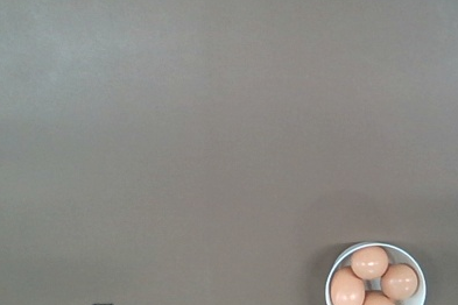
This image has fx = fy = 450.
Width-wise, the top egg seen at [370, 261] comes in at 4.5 cm.
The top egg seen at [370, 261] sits 52.5 cm from the camera.
